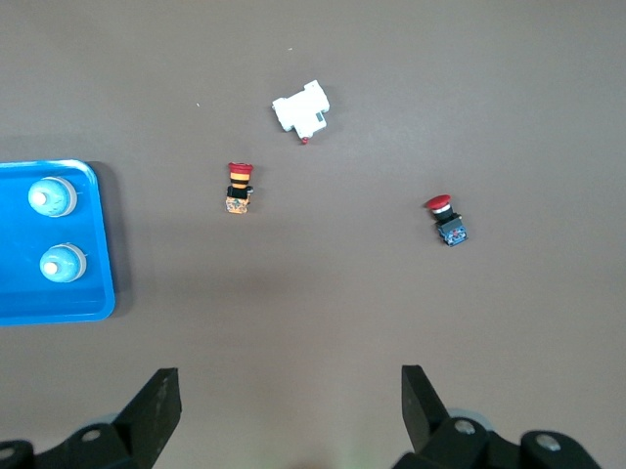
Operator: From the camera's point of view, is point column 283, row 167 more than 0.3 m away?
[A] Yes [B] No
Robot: A
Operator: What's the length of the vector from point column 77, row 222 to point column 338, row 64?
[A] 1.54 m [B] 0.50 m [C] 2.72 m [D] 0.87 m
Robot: B
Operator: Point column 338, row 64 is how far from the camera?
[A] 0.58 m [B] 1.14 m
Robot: A
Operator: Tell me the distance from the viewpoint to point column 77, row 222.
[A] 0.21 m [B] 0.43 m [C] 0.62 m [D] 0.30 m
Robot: C
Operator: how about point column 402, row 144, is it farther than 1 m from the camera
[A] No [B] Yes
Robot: A
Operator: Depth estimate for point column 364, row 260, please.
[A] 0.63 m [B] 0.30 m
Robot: A
